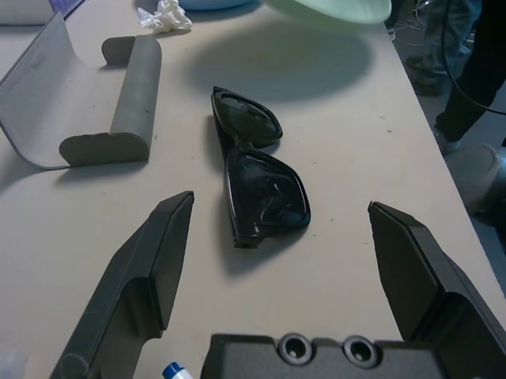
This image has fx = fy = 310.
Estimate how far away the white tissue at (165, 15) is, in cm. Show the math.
Actual size: about 6.1 cm
Opposite edges: (138, 19), (184, 13)
Size in pixels = sqrt((184 - 138)^2 + (19 - 13)^2) = 46 px
Distance from the camera = focal length * actual size / size in pixels = 310 * 6.1 / 46 = 41.1 cm
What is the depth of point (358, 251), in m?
0.20
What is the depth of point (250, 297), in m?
0.18
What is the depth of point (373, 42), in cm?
38.0
